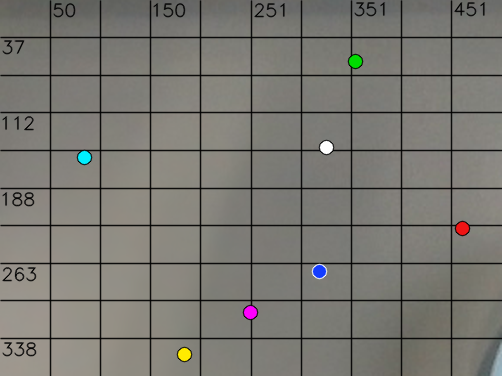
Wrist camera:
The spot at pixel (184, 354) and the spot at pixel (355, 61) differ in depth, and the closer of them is the spot at pixel (184, 354).
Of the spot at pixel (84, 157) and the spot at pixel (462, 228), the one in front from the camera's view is the spot at pixel (462, 228).
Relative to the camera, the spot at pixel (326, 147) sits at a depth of 14 inches.
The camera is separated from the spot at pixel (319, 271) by 12 inches.
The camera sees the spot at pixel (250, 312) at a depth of 12 inches.
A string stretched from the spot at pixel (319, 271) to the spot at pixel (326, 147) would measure 3 inches.
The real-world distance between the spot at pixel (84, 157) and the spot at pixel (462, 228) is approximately 8 inches.
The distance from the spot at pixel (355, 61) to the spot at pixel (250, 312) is 6 inches.
